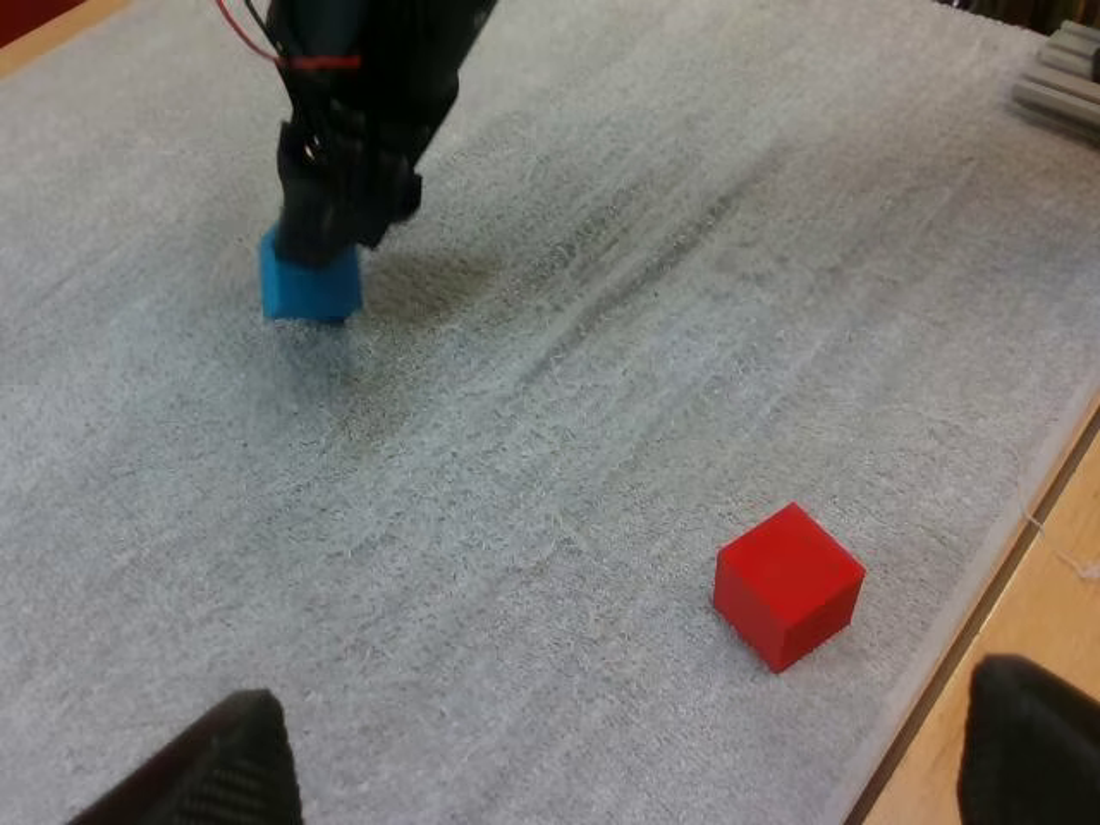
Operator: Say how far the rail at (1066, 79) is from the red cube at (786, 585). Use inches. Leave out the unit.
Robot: 15.5
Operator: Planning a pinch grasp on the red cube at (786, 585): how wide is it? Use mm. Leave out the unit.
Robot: 53
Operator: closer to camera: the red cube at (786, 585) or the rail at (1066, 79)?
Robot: red cube
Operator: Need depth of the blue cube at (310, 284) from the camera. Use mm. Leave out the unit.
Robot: 497
